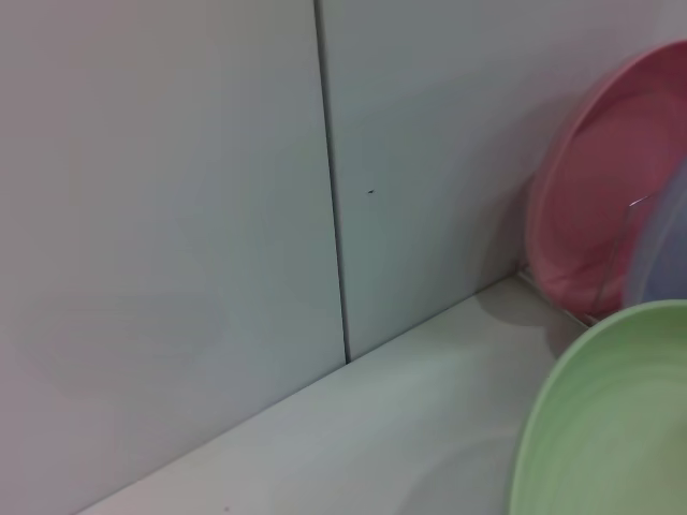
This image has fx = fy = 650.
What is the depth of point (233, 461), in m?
0.425
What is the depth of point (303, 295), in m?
0.425
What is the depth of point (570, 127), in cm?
39.9
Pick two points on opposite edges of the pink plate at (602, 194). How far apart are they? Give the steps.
Real size ≈ 18.1 cm
Edges: (552, 300), (663, 46)
Size in the image = √((663 − 552)² + (300 − 46)²) = 277 px
